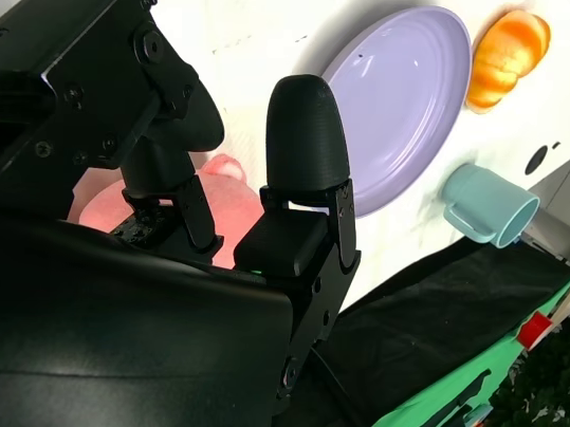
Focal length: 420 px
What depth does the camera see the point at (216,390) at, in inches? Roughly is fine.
3 inches
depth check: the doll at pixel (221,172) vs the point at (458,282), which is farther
The point at (458,282)
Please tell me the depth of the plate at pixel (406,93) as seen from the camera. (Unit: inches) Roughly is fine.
14 inches
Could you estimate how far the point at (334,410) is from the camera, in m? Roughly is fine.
0.84 metres
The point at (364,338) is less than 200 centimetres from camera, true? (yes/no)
Yes
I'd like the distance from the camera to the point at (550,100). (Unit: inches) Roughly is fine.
23 inches
